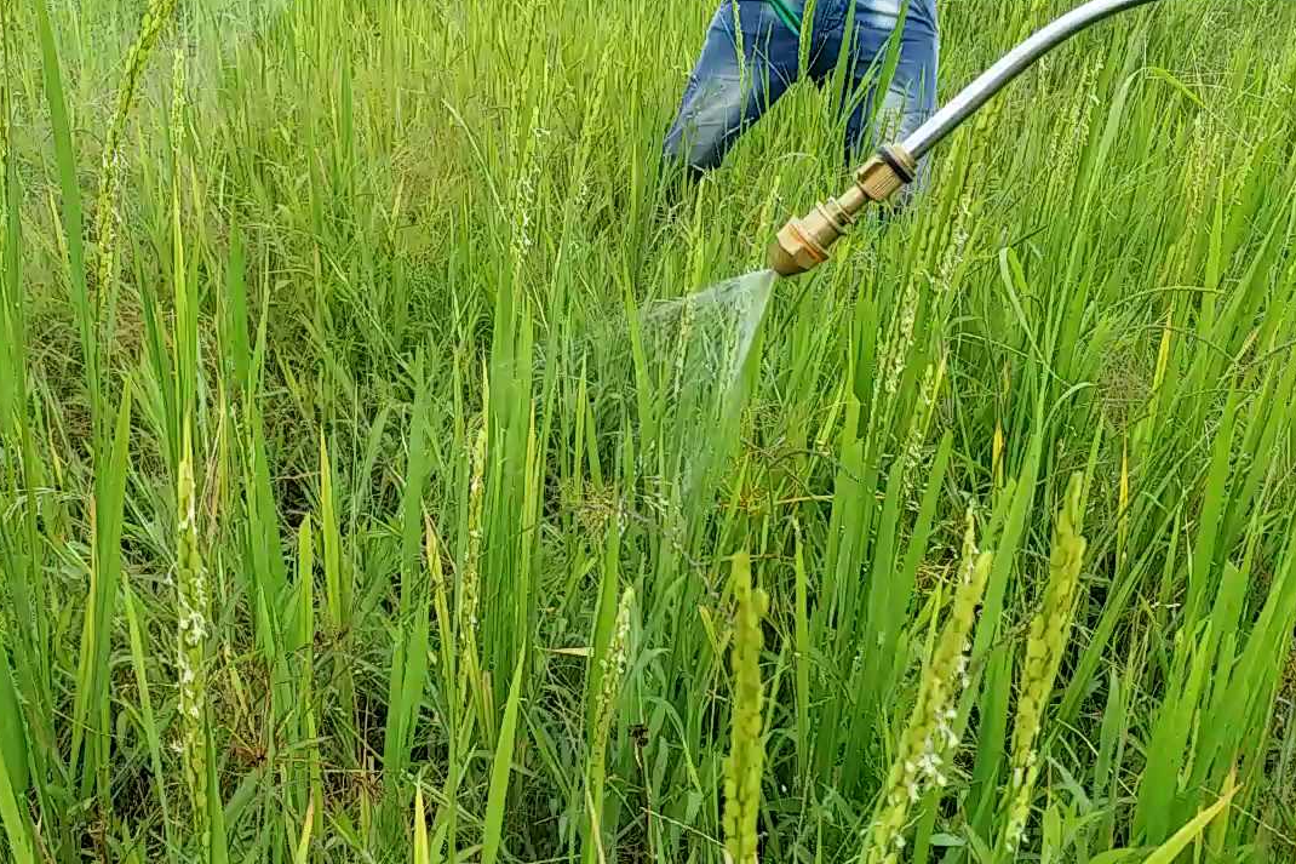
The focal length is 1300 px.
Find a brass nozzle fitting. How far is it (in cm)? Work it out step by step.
Pixel: (838, 212)
Edges: (773, 268), (910, 155)
Size in the image = √((910 - 773)² + (268 - 155)²) = 178 px
Real size ≈ 6.0 cm
Depth = focal length · real size / size in the image = 1300 · 6.0 / 178 = 43.8 cm
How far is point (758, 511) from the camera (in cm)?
55.6
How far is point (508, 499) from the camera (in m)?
0.51
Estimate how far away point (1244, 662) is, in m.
0.43
